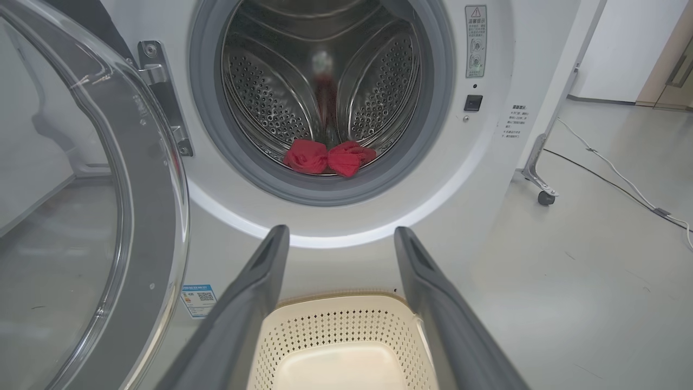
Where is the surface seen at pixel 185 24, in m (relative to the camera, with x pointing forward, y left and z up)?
(0.271, 0.171, 0.199)

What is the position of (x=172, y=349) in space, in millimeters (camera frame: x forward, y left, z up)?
(499, 336, -272)

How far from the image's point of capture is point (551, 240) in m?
0.82

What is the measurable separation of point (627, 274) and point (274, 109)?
108.0cm

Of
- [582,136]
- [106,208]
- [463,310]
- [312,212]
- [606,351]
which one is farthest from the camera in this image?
[582,136]

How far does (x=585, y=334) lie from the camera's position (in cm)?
56.2

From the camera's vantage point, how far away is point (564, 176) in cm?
119.4

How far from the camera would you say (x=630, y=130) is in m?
1.84

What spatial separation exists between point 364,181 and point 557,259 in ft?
2.34

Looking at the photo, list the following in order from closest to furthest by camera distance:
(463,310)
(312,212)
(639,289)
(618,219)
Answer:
(463,310), (312,212), (639,289), (618,219)

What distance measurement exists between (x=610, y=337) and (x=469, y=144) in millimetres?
590

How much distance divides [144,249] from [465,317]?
27.9 cm

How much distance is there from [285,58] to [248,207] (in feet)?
1.32

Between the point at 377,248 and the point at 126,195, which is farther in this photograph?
the point at 377,248

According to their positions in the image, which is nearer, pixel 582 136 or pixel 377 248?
pixel 377 248

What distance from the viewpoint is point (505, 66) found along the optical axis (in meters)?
0.31

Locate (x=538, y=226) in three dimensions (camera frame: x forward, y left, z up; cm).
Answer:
(88.3, -66.0, -5.6)

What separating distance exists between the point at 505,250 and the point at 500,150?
1.735 ft

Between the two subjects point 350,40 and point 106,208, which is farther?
point 350,40

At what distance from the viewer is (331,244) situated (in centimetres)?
44.4

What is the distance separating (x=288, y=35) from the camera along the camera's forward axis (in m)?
0.56

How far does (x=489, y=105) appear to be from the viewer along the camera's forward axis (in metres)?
0.34

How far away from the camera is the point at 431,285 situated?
72 mm
